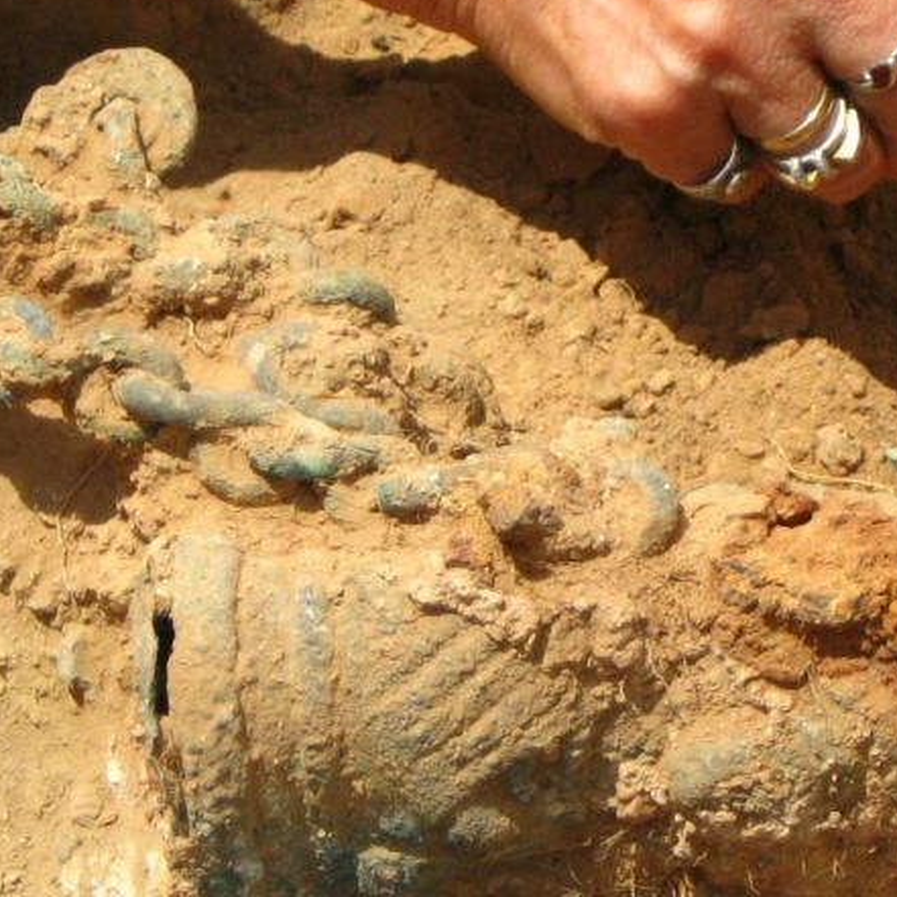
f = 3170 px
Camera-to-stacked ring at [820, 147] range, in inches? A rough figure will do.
About 27 inches.

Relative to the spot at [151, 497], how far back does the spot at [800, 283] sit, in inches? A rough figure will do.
The spot at [800, 283] is farther by 5 inches.

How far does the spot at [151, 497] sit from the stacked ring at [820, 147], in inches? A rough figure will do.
Estimated: 7 inches.

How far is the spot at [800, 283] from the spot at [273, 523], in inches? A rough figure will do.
It comes to 7 inches.

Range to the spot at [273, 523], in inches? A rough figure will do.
It's about 23 inches away.

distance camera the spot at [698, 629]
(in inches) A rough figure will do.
The spot at [698, 629] sits about 23 inches away.

